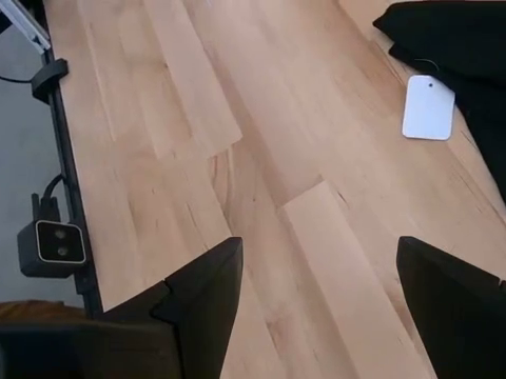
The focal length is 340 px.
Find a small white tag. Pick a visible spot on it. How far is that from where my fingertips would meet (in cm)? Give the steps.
Where the fingertips would meet: at (326, 251), depth ~ 10.9 cm
Small white tag: at (430, 98), depth ~ 26.7 cm
Ahead = object depth - fingertip depth = 26.7 - 10.9 = 15.8 cm
Right of the fingertips ~ 9.7 cm
Down from the fingertips ~ -9.3 cm
Distance = sqrt(ahead**2 + right**2 + down**2) = sqrt(15.8**2 + 9.7**2 + (-9.3)**2) = 20.7 cm
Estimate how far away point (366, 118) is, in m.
0.284
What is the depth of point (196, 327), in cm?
6.7
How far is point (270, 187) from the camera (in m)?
0.298
